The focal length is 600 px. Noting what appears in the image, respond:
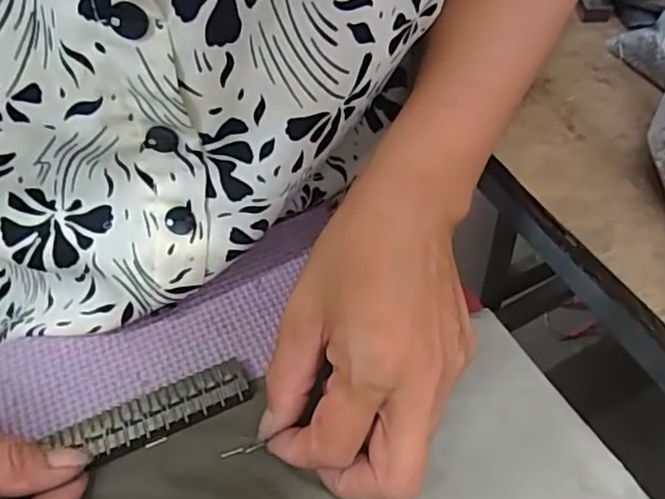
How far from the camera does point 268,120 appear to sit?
234 mm

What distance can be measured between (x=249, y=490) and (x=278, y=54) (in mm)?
170

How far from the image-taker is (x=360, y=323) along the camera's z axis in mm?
209

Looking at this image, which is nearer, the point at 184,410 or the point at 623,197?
the point at 184,410

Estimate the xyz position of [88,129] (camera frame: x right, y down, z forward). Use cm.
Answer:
(-9.1, -4.5, 22.9)

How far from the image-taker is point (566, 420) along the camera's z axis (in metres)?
0.271

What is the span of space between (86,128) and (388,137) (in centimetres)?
11.9

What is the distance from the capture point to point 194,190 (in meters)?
0.257

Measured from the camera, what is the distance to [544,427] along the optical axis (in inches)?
10.43

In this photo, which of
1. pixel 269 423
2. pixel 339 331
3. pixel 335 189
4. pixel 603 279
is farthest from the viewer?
pixel 335 189

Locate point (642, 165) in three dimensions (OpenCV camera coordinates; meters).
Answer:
(0.167, -0.046, 0.316)

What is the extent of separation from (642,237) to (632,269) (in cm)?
2.1

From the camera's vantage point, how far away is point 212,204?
25.9cm

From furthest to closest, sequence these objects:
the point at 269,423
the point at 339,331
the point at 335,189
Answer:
the point at 335,189, the point at 269,423, the point at 339,331

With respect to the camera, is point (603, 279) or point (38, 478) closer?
point (38, 478)

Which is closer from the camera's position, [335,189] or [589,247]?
[589,247]

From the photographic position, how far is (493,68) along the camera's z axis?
27.5cm

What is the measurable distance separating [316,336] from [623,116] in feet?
0.759

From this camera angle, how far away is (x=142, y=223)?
262 millimetres

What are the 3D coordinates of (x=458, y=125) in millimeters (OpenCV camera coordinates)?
(55, -54, 260)

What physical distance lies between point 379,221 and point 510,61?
0.368 feet

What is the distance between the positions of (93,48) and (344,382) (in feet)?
0.465

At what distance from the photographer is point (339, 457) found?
0.712 feet
